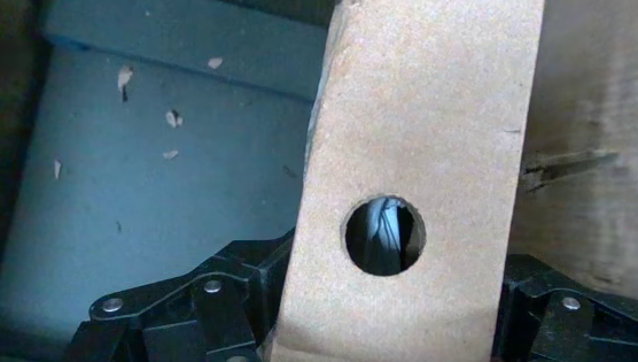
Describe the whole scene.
A black robotic gripper has its two jaws on either side of a brown cardboard piece with a round hole in it. To the left is a blue-grey surface scattered with a few small pale scraps, and to the right is a brown, wood-like surface with a dark mark or crack.
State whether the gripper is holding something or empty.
Holding something
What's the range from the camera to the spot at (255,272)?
The camera sees the spot at (255,272) at a depth of 11.8 cm.
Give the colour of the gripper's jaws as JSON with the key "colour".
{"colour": "black"}
